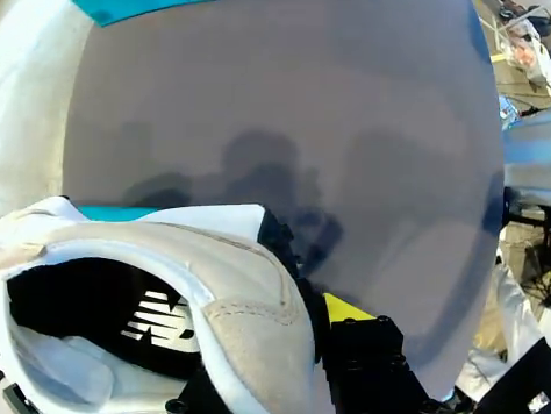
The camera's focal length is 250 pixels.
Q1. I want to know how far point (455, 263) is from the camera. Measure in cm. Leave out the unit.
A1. 39.7

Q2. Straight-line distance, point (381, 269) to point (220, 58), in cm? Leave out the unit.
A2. 46.2

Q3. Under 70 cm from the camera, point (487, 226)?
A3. Yes

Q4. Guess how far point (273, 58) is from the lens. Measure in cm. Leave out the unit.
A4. 35.8

